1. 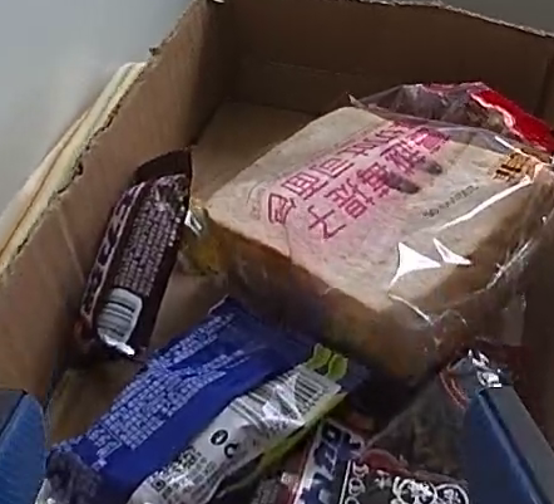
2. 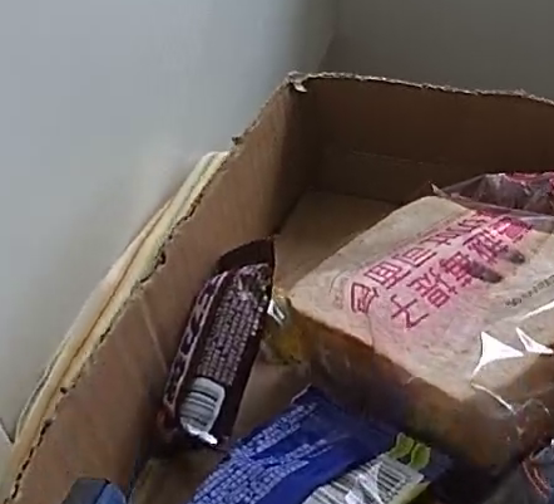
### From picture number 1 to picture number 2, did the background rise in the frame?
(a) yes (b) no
(b) no

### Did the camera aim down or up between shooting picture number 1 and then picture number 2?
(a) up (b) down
(a) up

